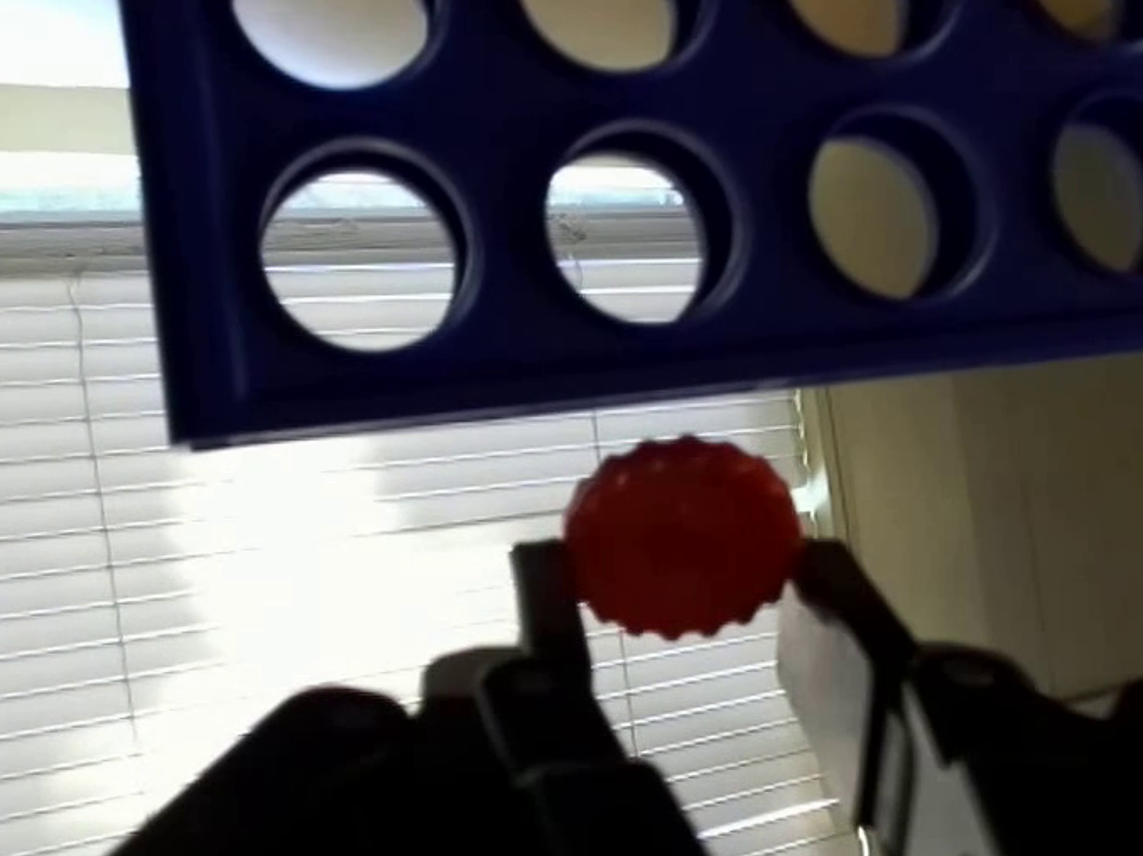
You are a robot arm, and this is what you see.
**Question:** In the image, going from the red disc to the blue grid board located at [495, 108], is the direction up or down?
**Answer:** up

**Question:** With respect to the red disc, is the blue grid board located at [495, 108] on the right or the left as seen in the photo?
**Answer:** left

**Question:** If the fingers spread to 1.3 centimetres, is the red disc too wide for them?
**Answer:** yes

